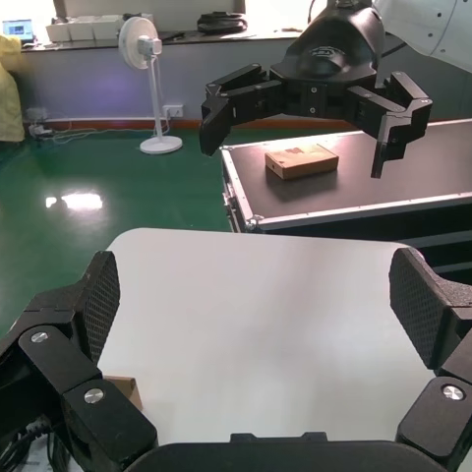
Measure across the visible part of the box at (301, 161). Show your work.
True size ≈ 27.6 cm
Edge pixels: (268, 166), (337, 156)
Apparent size = √((337 − 268)² + (166 − 156)²) = 70 px
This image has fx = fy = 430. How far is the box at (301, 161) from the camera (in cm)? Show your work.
Distance = focal length × true size ÷ apparent size = 430 × 27.6 ÷ 70 = 169.5 cm
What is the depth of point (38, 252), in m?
2.268
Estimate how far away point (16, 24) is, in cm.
356.9
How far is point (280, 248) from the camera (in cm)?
79.6
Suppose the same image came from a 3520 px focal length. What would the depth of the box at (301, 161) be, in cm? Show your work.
Distance = focal length × true size ÷ apparent size = 3520 × 27.6 ÷ 70 = 1387.9 cm
